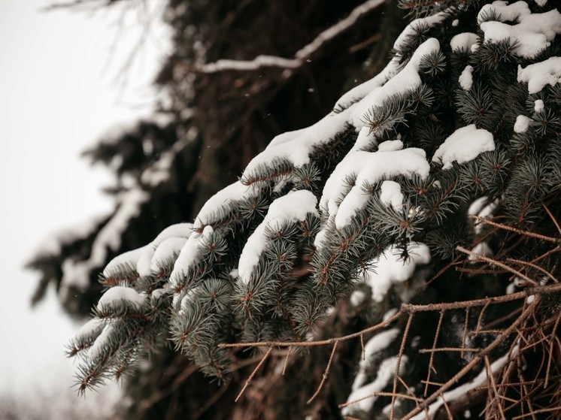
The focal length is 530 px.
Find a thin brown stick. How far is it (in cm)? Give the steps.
Position in the image: (433, 351)
Edge pixels: (424, 396), (442, 309)
Size in the image = √((442 − 424)² + (396 − 309)²) = 89 px
True size ≈ 12.1 cm
Distance = focal length × true size ÷ size in the image = 530 × 12.1 ÷ 89 = 72.1 cm
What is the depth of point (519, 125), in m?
0.771
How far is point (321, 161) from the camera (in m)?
0.900
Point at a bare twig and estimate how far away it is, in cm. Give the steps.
Position in the image: (515, 229)
Edge pixels: (470, 216), (558, 242)
Size in the image = √((558 − 470)² + (242 − 216)²) = 92 px
True size ≈ 12.4 cm
Distance = focal length × true size ÷ size in the image = 530 × 12.4 ÷ 92 = 71.4 cm
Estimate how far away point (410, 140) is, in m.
0.855
